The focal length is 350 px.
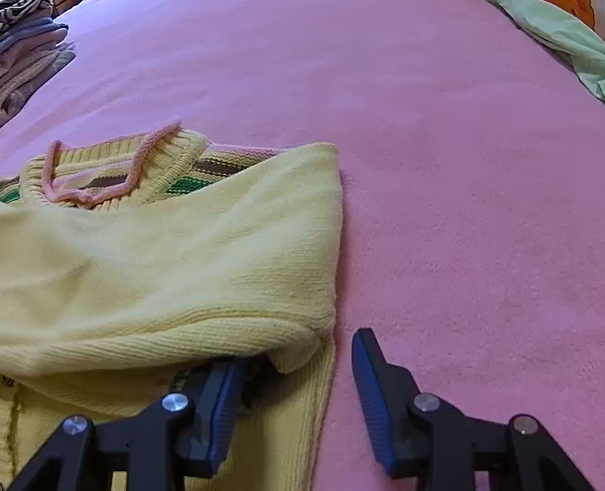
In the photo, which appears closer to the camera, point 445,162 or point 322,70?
point 445,162

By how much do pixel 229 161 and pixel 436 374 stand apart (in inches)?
6.00

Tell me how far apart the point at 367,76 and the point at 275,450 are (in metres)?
0.279

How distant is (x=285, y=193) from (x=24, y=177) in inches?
8.51

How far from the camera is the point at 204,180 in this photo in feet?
0.605

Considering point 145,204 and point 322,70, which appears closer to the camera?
point 145,204

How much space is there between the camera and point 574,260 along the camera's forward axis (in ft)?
0.480

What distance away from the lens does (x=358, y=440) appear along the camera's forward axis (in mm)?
108

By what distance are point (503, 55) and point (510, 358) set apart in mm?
361

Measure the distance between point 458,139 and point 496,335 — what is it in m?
0.142

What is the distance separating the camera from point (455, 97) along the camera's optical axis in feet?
0.804

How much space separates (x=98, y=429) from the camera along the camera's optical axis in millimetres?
68

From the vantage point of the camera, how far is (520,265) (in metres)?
0.149

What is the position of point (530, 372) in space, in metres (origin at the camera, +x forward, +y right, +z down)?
(0.115, 0.098, 0.054)

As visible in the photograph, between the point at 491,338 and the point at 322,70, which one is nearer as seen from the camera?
the point at 491,338

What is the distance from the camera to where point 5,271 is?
12.7 centimetres

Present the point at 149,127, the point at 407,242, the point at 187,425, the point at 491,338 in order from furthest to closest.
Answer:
the point at 149,127 > the point at 407,242 > the point at 491,338 > the point at 187,425

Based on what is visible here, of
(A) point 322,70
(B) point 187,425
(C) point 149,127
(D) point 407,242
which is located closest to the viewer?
(B) point 187,425

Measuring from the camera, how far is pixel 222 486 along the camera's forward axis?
9.6cm

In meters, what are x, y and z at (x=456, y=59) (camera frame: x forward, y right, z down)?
(0.291, 0.160, -0.193)

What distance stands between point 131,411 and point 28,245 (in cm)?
10.2

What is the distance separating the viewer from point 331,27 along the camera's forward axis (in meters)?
0.344

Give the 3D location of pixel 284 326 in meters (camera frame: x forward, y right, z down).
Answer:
(0.108, -0.006, 0.026)
